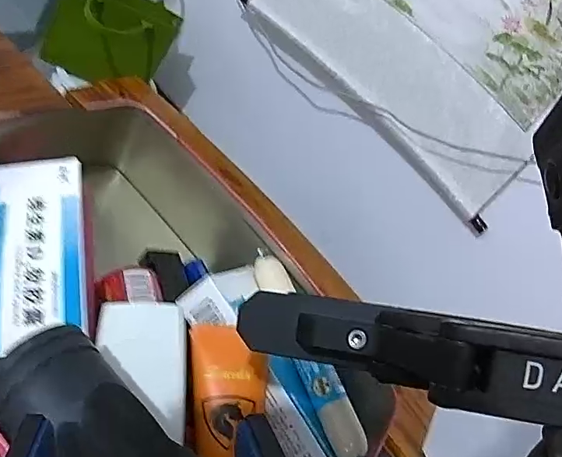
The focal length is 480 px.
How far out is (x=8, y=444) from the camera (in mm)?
117

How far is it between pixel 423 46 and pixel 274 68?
408mm

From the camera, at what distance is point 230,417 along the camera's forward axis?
0.622 ft

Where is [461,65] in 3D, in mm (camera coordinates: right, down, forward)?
(396, -344, 923)

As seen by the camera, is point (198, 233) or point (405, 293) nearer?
point (198, 233)

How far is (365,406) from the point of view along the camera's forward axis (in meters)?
0.234

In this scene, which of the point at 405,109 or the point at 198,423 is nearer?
the point at 198,423

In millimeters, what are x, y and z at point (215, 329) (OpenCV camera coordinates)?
(-29, 45, 207)

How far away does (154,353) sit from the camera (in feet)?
0.611

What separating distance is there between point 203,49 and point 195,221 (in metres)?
1.146

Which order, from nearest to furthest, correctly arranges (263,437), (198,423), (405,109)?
(263,437), (198,423), (405,109)

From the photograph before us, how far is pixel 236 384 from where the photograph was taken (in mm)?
196

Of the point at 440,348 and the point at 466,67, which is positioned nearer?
the point at 440,348

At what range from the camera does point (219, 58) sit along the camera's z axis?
1.290 meters

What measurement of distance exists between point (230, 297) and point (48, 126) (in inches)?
5.47

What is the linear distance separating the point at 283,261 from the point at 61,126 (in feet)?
0.486

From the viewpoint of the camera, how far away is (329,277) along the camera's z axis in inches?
37.13

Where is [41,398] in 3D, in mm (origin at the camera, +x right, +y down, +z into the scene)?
(-71, 51, 125)

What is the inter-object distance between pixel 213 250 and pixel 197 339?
3.92 inches

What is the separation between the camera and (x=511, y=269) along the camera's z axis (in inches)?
37.74

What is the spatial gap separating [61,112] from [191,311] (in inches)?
5.28

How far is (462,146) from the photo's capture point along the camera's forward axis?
3.153 ft

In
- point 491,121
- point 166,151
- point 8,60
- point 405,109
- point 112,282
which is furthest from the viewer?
point 405,109
